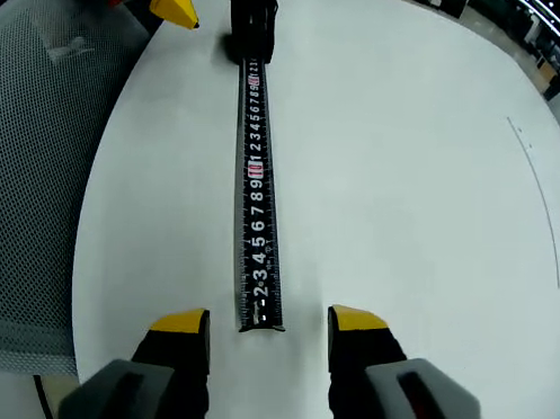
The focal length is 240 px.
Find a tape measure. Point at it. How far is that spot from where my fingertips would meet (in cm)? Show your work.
Where the fingertips would meet: at (276, 307), depth ≈ 12.5 cm
Tape measure: at (259, 295), depth ≈ 12.8 cm
Ahead = object depth - fingertip depth = 12.8 - 12.5 = 0.3 cm
Right of the fingertips ≈ -0.9 cm
Down from the fingertips ≈ -0.6 cm
Straight-line distance = √(ahead² + right² + down²) = √(0.3² + (-0.9)² + (-0.6)²) = 1.1 cm
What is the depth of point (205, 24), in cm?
28.0
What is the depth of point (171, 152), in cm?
18.4
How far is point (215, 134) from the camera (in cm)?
19.1
